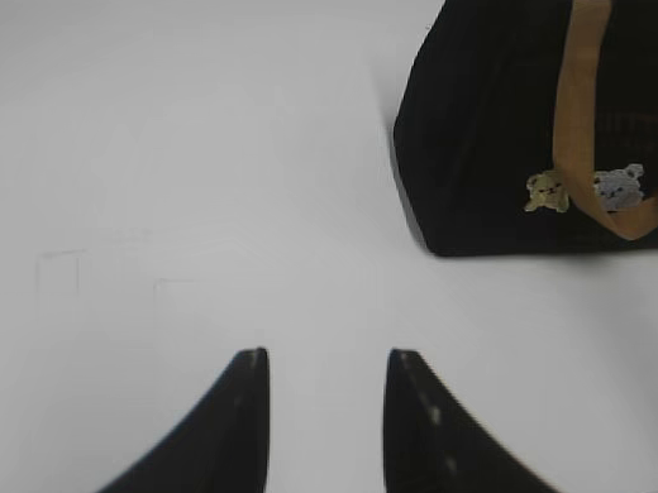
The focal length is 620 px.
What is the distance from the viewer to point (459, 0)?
1.233 feet

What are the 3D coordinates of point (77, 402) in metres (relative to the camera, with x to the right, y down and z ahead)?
(-0.141, 0.088, 0.351)

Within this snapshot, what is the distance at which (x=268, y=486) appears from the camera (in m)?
0.34

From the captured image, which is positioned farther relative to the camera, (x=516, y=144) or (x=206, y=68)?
(x=206, y=68)

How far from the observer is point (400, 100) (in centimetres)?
54.7

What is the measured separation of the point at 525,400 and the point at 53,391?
0.28 meters

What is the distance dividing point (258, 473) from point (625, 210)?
38.4 centimetres

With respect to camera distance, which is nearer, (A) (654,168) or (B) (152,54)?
(A) (654,168)

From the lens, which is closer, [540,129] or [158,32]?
[540,129]

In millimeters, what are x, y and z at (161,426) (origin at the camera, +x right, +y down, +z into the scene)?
(-94, 101, 350)

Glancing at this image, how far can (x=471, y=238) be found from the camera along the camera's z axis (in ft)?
1.44

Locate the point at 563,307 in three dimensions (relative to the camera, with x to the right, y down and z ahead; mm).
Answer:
(160, 42, 430)

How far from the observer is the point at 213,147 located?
0.49 metres

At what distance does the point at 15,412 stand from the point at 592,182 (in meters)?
0.37

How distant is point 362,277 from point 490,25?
17.8cm

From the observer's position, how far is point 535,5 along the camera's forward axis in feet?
1.08

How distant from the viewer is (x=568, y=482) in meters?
0.36

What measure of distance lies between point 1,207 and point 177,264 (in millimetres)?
131

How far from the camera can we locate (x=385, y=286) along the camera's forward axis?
0.42m

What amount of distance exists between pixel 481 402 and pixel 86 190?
305mm

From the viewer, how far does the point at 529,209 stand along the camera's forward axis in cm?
42.3
